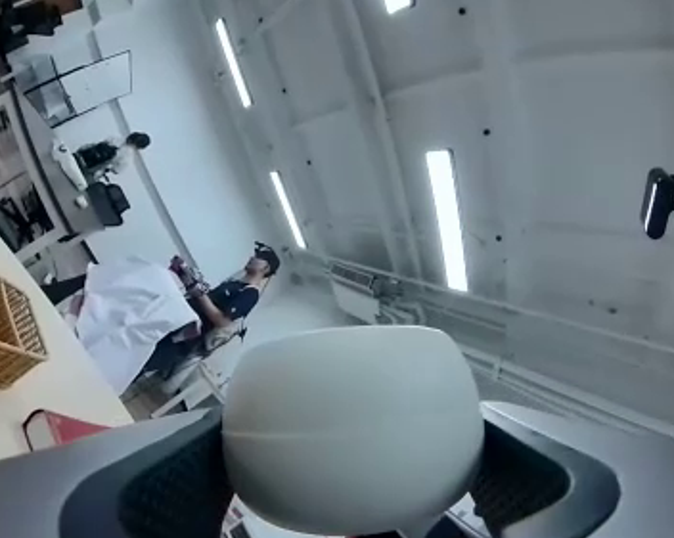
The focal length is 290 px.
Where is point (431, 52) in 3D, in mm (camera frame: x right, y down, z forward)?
(877, -2038, 2262)

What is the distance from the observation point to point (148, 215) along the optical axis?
4.157 meters

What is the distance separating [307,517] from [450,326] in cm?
381.5

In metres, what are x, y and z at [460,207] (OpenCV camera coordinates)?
(0.967, -0.482, 2.133)

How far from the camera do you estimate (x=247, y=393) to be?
0.304ft

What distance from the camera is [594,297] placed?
89.91 inches

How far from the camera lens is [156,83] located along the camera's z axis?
3.711 meters

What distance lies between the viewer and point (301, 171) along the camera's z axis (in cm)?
435.9

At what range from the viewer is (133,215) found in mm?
4018

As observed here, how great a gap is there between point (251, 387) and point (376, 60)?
350.6 cm

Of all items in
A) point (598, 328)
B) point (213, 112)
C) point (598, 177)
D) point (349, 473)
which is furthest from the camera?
point (213, 112)

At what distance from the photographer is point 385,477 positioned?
7.6 centimetres

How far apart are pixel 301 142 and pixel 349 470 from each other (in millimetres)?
4624

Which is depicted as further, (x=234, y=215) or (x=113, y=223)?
(x=234, y=215)

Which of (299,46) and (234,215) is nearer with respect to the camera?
(299,46)

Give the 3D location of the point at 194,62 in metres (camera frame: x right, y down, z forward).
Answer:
(-2.385, -3.421, 3.932)

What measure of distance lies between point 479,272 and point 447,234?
1.256 m

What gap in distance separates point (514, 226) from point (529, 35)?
1.752 meters

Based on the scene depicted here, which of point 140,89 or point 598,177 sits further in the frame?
point 140,89

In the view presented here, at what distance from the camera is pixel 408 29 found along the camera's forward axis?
89.31 inches

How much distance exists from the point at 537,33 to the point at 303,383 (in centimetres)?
284.5

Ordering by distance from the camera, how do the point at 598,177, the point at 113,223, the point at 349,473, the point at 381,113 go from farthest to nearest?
the point at 381,113 > the point at 113,223 > the point at 598,177 > the point at 349,473

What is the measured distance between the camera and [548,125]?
1.920 metres
